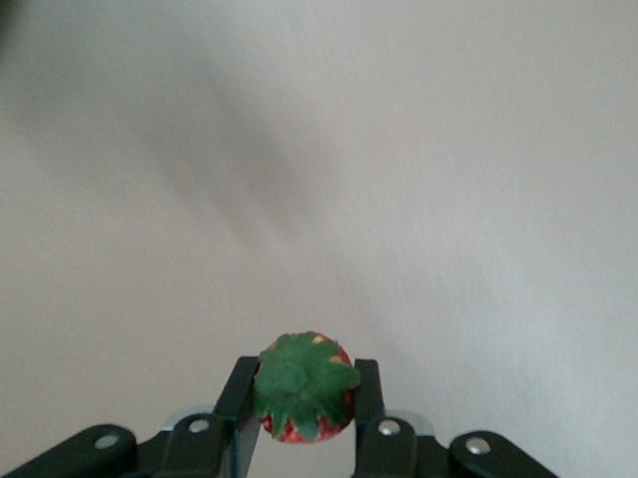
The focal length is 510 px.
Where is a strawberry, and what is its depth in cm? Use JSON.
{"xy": [306, 377], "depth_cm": 14.3}
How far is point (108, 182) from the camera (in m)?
0.257
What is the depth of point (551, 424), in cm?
28.2
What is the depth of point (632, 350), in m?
0.275
